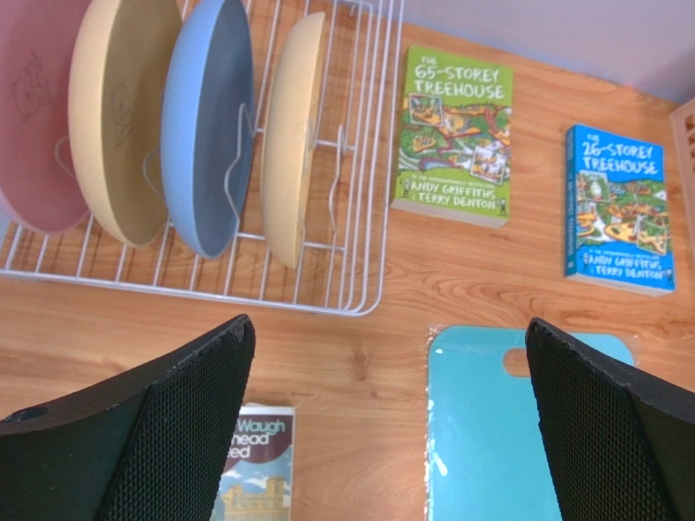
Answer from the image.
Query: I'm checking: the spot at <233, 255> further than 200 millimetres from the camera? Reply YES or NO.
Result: YES.
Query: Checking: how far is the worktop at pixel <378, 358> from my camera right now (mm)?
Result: 460
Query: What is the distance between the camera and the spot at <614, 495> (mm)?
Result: 83
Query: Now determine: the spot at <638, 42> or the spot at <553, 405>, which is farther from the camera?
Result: spot at <638, 42>
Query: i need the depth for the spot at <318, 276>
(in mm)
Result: 471
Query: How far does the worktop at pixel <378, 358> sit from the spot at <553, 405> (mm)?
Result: 351
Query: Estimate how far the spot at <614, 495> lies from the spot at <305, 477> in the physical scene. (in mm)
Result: 379
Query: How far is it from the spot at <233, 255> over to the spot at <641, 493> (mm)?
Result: 412
